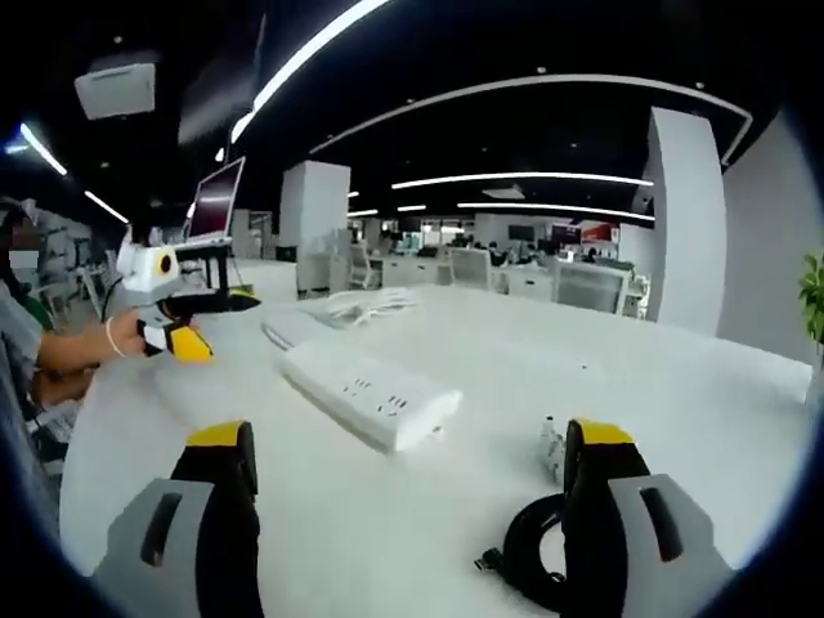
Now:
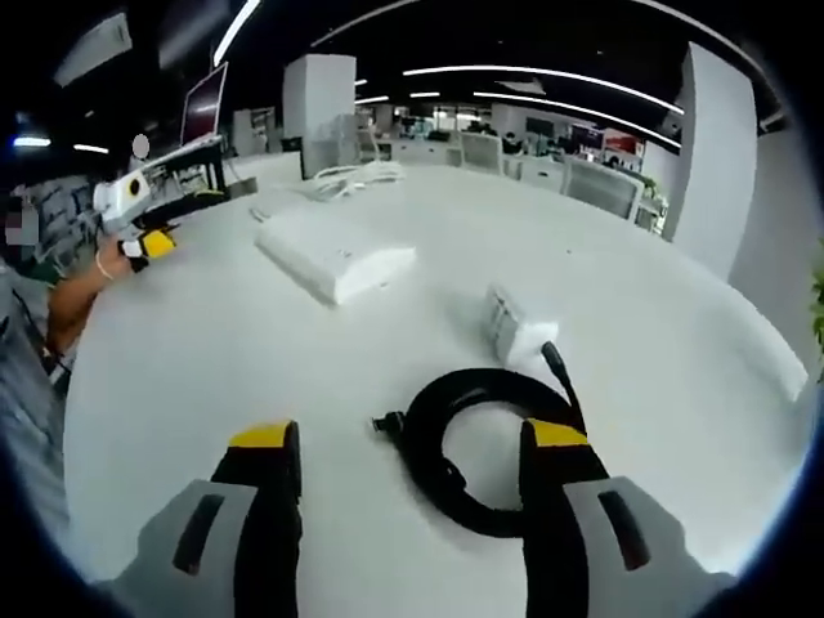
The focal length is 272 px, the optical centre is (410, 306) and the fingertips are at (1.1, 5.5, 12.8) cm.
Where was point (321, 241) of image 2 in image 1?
[365, 386]
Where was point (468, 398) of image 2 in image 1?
[550, 521]
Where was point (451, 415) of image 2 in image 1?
[540, 536]
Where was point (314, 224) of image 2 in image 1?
[348, 362]
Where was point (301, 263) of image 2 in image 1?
[352, 413]
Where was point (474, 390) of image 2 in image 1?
[553, 514]
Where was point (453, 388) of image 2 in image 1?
[536, 517]
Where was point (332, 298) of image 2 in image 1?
[390, 447]
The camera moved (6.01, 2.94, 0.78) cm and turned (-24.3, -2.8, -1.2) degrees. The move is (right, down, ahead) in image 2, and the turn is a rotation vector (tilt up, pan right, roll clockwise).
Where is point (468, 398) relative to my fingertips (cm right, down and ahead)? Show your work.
Same point in image 1: (550, 521)
Lens distortion: too large to triangulate
Depth by eye: about 14.1 cm
Right of the camera: about 3.2 cm
Down from the camera: about 5.1 cm
From the fingertips = (right, down, depth) - fingertips = (3.2, 5.1, 14.1) - (1.1, 5.5, 12.8) = (2.1, -0.4, 1.3) cm
If I closed now, would that point be between the fingertips? maybe
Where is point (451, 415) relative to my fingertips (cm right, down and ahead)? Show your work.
Same point in image 1: (540, 536)
Lens distortion: too large to triangulate
Depth by eye: about 13.3 cm
Right of the camera: about 2.1 cm
Down from the camera: about 5.7 cm
From the fingertips = (right, down, depth) - fingertips = (2.1, 5.7, 13.3) - (1.1, 5.5, 12.8) = (1.0, 0.2, 0.5) cm
If I closed now, would that point be between the fingertips? maybe
